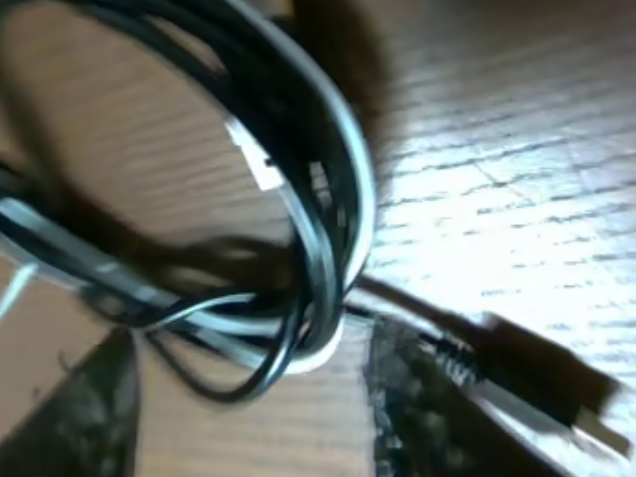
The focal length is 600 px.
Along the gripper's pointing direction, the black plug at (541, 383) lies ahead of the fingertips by 3.4 centimetres.
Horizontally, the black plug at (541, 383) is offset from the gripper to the right.
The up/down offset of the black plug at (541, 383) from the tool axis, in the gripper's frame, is 3.1 centimetres down.
